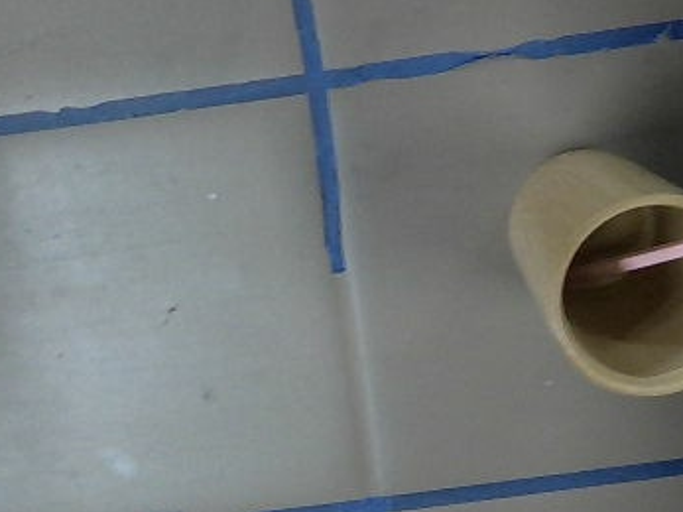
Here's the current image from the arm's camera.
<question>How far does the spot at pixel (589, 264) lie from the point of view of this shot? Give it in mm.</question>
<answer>453 mm</answer>
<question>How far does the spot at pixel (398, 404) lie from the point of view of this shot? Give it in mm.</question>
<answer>504 mm</answer>
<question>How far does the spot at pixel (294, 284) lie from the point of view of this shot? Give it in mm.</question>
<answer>489 mm</answer>
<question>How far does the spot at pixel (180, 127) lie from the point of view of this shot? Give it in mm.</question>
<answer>469 mm</answer>
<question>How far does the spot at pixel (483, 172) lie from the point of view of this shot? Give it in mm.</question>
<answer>466 mm</answer>
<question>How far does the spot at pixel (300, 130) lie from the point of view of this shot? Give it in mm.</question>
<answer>466 mm</answer>
